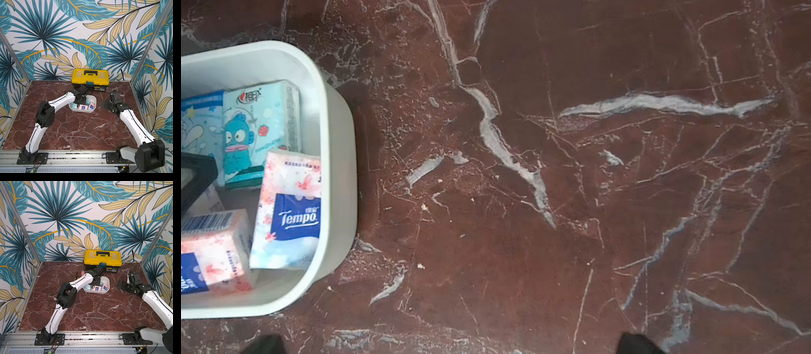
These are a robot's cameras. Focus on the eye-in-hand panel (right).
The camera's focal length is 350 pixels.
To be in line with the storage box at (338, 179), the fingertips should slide 7.3 centimeters left.
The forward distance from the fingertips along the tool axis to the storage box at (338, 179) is 13.5 centimeters.
